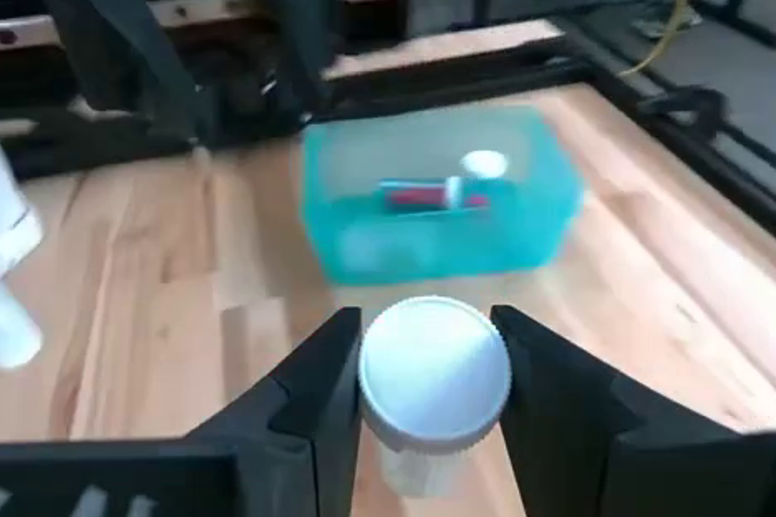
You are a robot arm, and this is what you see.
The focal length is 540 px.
The range from the camera to the teal bin is 0.35 metres.
The physical width of the teal bin comes out to 0.18 metres.
